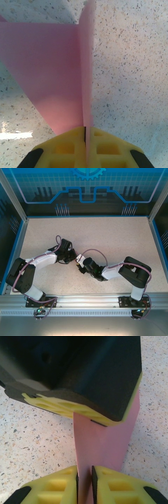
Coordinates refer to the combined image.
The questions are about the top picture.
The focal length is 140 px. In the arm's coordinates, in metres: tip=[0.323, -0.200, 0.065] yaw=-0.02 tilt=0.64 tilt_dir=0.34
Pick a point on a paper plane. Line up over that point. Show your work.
Paper plane: pixel (51, 66)
Spot straight below the gripper: (57, 108)
Gap right in the image ≈ -0.004 m
Gap up in the image ≈ 0.041 m
Image right, in the arm's axes = (cos(yaw), sin(yaw)) = (cos(-0.02), sin(-0.02)) = (1.000, -0.020)
Image up, in the arm's axes = (-sin(yaw), cos(yaw)) = (0.020, 1.000)
Move = gap right × image right + gap up × image up = -0.004 × (1.000, -0.020) + 0.041 × (0.020, 1.000) = (-0.003, 0.041) m
Target = tip + move = (0.323, -0.200) + (-0.003, 0.041) = (0.320, -0.159) m
Length of the move = √((-0.003)² + 0.041²) = 0.041 m
Lined up already (within 0.02 m)? 0.041 ≥ 0.02, so no
